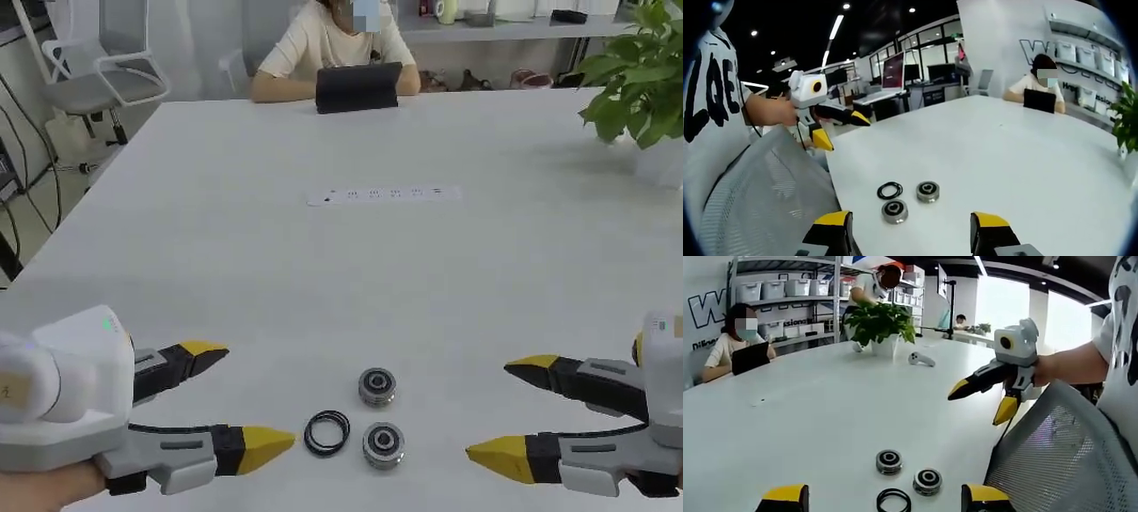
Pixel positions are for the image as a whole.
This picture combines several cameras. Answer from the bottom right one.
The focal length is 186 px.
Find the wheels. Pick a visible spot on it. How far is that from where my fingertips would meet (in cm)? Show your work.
Where the fingertips would meet: pixel (897, 488), depth ≈ 11.6 cm
Wheels: pixel (888, 461), depth ≈ 27.9 cm
Forward = object depth - fingertip depth = 27.9 - 11.6 = 16.3 cm
Right of the fingertips ≈ -1.0 cm
Down from the fingertips ≈ 3.4 cm
Total distance = sqrt(forward^2 + right^2 + down^2) = sqrt(16.3^2 + (-1.0)^2 + 3.4^2) = 16.7 cm
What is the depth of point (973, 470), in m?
0.29
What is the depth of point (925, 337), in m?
1.80
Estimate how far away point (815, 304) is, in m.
2.55
